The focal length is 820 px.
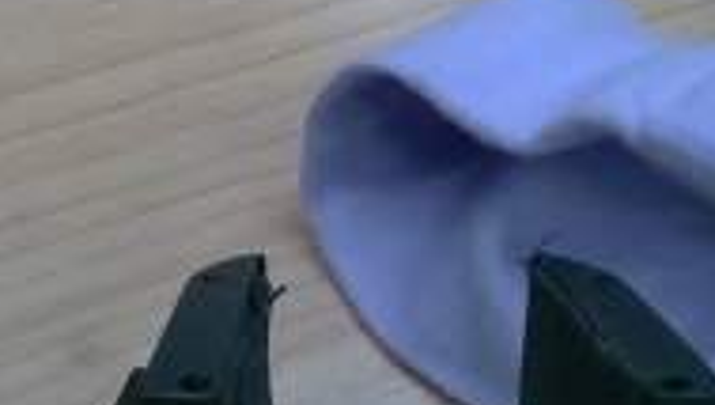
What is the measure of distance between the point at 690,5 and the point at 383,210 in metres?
0.097

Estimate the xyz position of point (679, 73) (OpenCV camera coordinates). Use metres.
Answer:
(0.049, -0.019, 0.130)

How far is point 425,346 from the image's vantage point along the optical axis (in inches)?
5.36

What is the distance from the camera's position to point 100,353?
0.134m

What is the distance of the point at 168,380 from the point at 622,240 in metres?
0.090

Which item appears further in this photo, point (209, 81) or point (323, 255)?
point (209, 81)

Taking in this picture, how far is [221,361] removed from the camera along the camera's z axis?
0.077m

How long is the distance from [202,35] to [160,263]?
56 mm

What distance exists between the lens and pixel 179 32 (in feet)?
0.581

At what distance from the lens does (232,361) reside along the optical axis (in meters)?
0.079

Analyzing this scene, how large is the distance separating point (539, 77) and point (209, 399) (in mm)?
86

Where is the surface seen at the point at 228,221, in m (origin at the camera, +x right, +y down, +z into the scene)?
(-0.024, 0.004, 0.151)

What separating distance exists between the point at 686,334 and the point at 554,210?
29 millimetres

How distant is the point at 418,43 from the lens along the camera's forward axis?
133 mm

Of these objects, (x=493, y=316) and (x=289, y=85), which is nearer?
(x=493, y=316)

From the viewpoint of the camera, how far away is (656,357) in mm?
76

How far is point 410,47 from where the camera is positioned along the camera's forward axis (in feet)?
0.424

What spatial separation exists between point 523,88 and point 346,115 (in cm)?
2.8

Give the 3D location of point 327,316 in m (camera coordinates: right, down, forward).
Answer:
(-0.005, 0.020, 0.142)

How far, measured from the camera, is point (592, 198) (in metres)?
0.141
